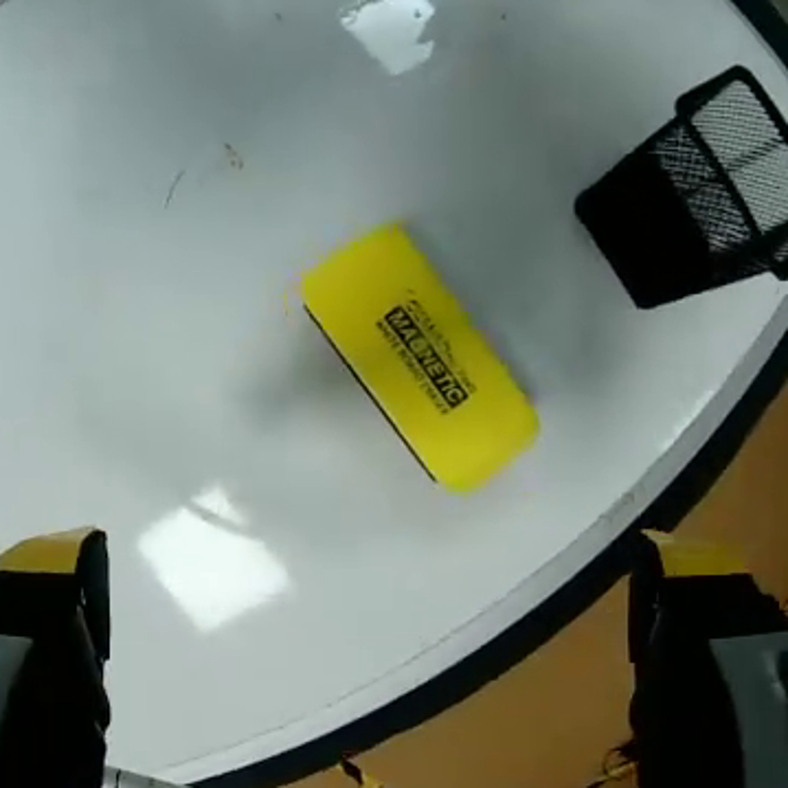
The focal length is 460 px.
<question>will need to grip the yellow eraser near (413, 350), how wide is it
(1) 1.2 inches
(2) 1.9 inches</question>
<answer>2</answer>
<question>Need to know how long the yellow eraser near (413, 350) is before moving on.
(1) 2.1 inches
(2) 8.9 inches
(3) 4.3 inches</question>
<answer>3</answer>
